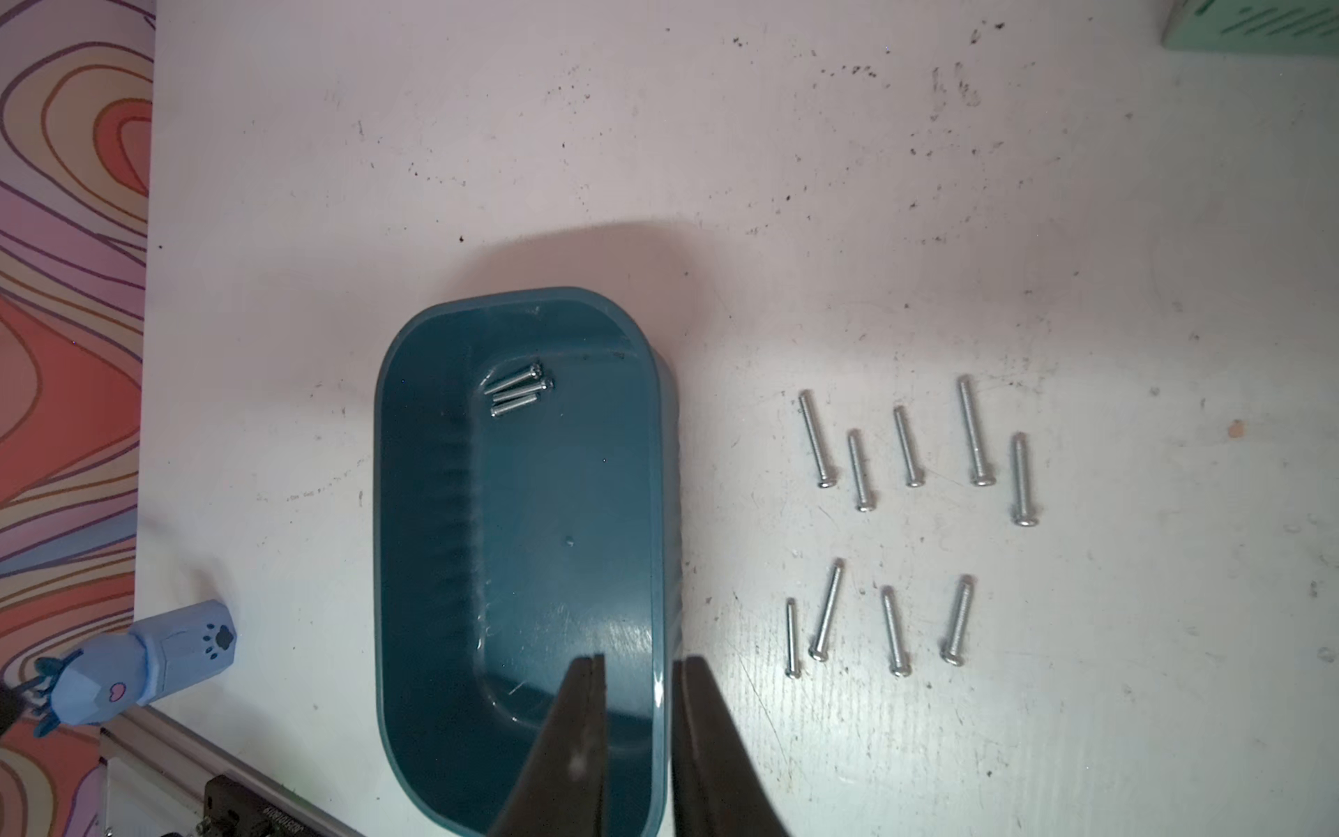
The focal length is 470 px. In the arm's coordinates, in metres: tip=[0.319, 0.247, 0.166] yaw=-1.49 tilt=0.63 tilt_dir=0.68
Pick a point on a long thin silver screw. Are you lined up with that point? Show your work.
Long thin silver screw: pixel (983, 478)
Going straight down, the gripper lands at: (768, 539)
Offset right in the picture ≈ 0.092 m
Offset up in the picture ≈ 0.033 m
Picture right, in the arm's axes = (cos(yaw), sin(yaw)) = (cos(-1.49), sin(-1.49)) = (0.081, -0.997)
Picture up, in the arm's axes = (-sin(yaw), cos(yaw)) = (0.997, 0.081)
Move = offset right × picture right + offset up × picture up = 0.092 × (0.081, -0.997) + 0.033 × (0.997, 0.081) = (0.040, -0.089) m
Target = tip + move = (0.319, 0.247) + (0.040, -0.089) = (0.359, 0.158) m
Length of the move = √(0.040² + (-0.089)²) = 0.098 m
Lined up (within 0.02 m)? 0.098 ≥ 0.02, so no
